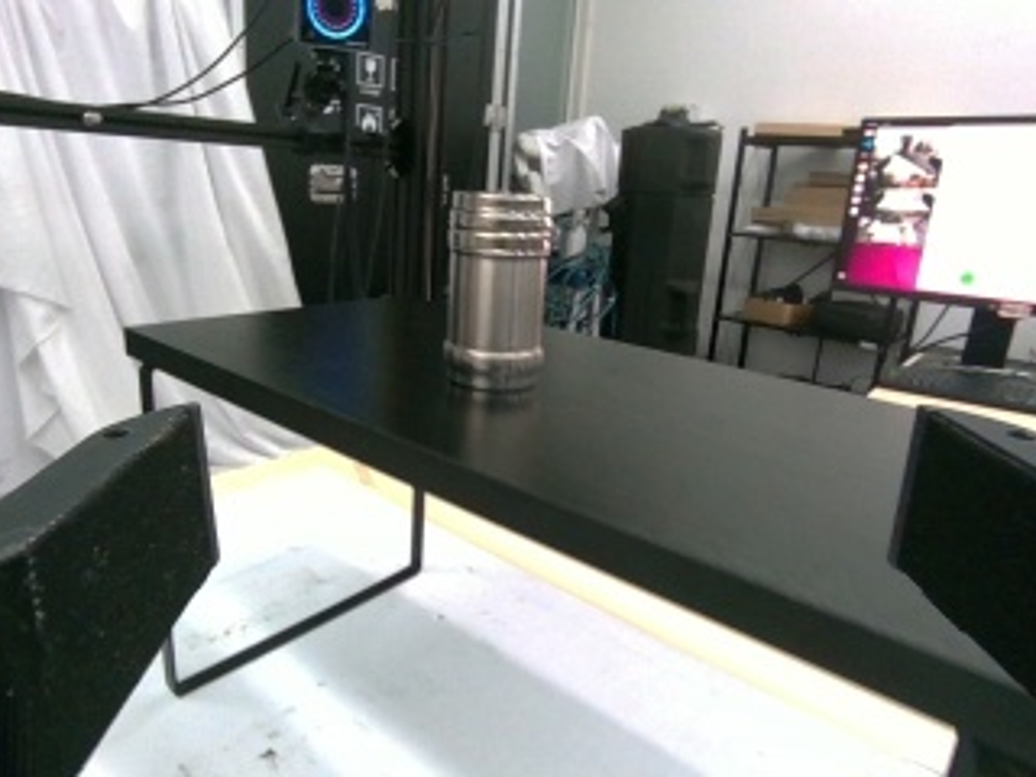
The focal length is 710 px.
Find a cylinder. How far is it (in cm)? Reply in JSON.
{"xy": [503, 221], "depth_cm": 27.2}
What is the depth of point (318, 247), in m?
2.118
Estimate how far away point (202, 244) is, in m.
1.840
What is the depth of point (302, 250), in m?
2.085
